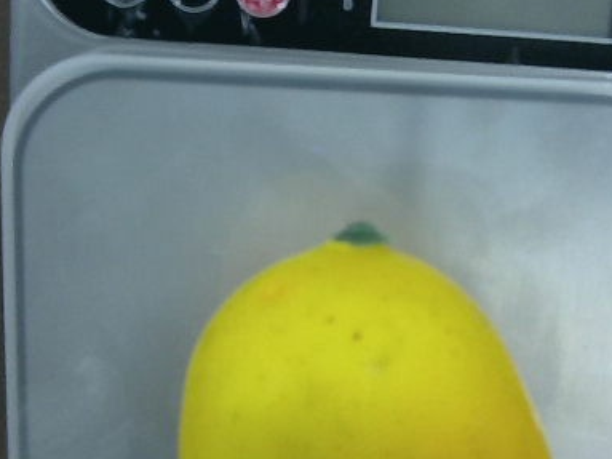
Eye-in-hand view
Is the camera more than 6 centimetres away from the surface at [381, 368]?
Yep

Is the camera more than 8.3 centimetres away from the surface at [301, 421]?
Yep

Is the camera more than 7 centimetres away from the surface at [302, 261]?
Yep

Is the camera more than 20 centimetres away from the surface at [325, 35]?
Nope

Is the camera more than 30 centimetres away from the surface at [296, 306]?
Nope

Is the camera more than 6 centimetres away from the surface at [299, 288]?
Yep

